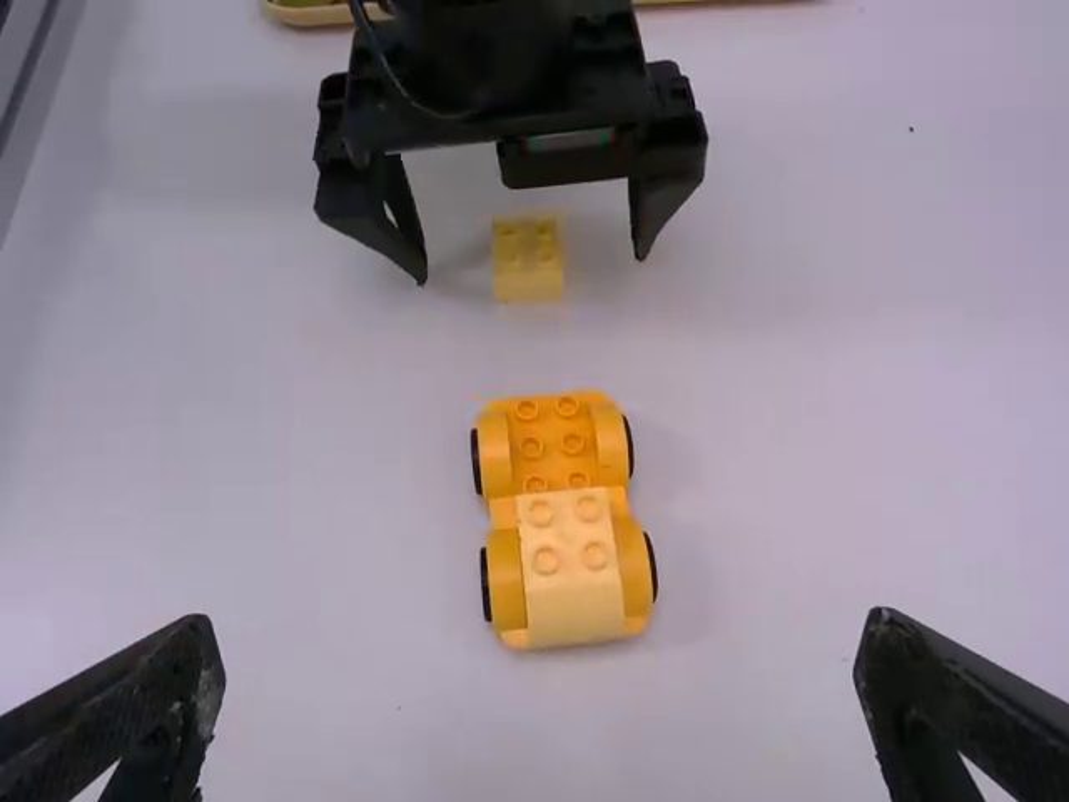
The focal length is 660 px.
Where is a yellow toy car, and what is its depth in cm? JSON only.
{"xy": [570, 568], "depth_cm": 21.2}
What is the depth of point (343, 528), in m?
0.258
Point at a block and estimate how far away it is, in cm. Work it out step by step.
Pixel: (528, 258)
Opposite edges: (528, 218), (528, 301)
Size in pixels = 301 − 218 = 83 px
True size ≈ 3.9 cm
Distance from the camera = focal length × true size ÷ size in pixels = 660 × 3.9 ÷ 83 = 31.0 cm
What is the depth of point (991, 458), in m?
0.272
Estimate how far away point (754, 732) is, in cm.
22.5
